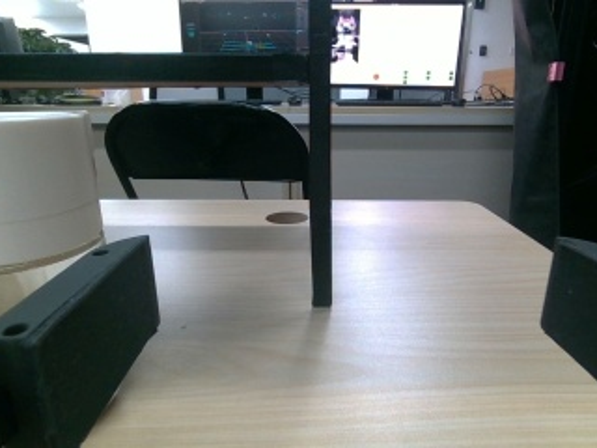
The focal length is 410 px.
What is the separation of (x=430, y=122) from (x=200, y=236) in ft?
3.874

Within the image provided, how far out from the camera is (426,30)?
5.548ft

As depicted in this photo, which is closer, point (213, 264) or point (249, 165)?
point (213, 264)

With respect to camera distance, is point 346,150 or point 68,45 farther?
point 68,45

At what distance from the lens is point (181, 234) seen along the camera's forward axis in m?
0.460

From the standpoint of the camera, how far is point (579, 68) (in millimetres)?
1137

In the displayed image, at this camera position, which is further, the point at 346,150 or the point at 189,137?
the point at 346,150

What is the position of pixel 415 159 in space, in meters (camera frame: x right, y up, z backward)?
(0.425, 0.234, -1.465)

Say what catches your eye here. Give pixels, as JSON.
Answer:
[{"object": "white-capped bottle", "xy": [6, 196]}]

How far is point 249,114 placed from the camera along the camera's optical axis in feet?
2.572

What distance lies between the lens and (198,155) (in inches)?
32.14

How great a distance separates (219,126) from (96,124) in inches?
39.29

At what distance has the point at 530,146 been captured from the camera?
1.207 metres

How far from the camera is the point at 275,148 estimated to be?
0.833 m

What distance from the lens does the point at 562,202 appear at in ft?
3.939

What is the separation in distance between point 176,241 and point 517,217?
1.163 metres

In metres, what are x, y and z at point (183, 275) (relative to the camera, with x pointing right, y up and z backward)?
(-0.098, -0.044, -0.350)

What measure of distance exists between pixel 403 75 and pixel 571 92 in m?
0.748
